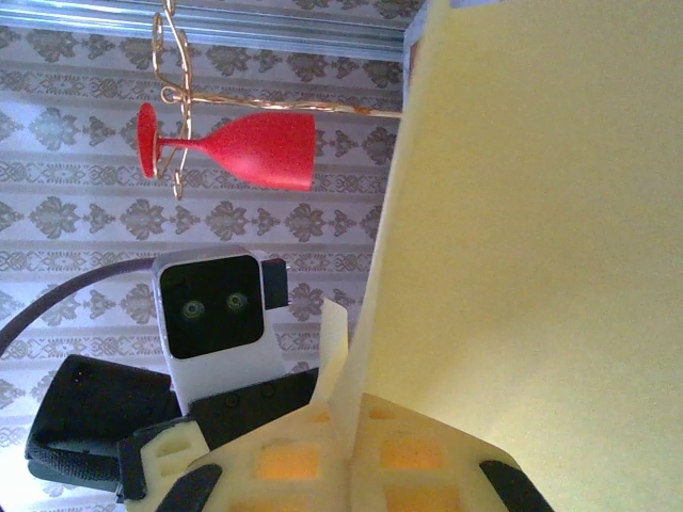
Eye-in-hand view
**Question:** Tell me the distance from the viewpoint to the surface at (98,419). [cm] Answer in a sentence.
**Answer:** The surface at (98,419) appears at a camera distance of 21.4 cm.

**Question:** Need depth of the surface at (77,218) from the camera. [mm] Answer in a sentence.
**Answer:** In this image, the depth of the surface at (77,218) is roughly 671 mm.

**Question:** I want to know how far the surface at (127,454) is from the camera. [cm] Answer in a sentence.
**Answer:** The camera is separated from the surface at (127,454) by 13.4 cm.

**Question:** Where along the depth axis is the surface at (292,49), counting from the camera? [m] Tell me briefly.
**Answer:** The depth of the surface at (292,49) is 0.708 m.

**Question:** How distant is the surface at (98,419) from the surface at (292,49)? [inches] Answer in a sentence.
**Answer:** The vector from the surface at (292,49) to the surface at (98,419) has a length of 26.0 in.

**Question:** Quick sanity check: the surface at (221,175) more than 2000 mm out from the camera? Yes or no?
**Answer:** no

